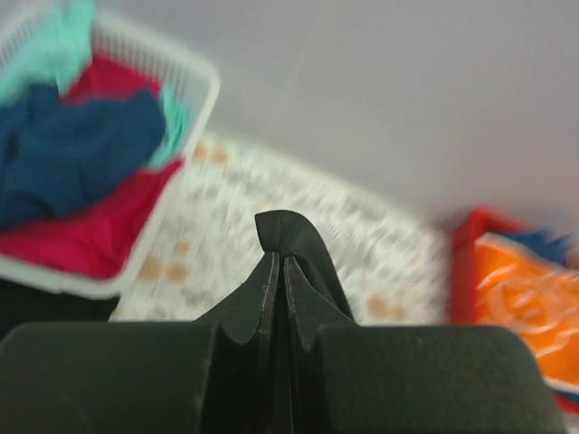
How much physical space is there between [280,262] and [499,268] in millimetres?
608

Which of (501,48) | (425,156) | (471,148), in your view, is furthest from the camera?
(425,156)

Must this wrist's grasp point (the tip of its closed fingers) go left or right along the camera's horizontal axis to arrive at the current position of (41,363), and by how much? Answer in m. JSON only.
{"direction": "left", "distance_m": 0.020}

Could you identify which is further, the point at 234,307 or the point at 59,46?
the point at 59,46

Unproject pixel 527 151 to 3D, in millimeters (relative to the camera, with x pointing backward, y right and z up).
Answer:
(-501, 351, 98)

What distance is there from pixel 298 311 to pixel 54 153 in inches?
14.85

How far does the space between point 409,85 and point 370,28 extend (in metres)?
0.093

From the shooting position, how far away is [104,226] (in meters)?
0.399

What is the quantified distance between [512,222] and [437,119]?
0.287m

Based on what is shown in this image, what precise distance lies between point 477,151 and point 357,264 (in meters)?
0.250

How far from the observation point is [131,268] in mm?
372

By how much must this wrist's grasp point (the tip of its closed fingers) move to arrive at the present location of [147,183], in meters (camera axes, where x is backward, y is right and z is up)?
(-0.309, -0.174, 0.066)

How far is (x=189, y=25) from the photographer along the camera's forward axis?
463 mm

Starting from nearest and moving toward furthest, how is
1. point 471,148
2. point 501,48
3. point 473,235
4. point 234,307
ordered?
point 234,307 < point 501,48 < point 471,148 < point 473,235

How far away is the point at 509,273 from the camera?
24.02 inches

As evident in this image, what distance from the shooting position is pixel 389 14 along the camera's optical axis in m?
0.389

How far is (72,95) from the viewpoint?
1.513 feet

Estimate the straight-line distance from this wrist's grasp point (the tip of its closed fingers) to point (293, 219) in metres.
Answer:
0.020

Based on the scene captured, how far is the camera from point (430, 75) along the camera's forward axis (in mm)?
439

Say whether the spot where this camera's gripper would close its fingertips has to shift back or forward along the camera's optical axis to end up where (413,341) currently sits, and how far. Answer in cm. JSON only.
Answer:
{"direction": "back", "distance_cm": 11.7}

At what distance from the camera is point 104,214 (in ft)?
1.351

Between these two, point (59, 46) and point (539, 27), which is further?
point (59, 46)

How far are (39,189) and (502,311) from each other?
2.156 feet

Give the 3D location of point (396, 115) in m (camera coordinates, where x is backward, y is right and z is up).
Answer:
(-0.504, 0.163, 0.150)

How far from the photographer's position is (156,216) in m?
0.407

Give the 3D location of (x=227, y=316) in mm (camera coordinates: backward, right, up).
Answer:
(-84, -13, -23)

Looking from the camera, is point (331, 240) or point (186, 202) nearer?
point (186, 202)
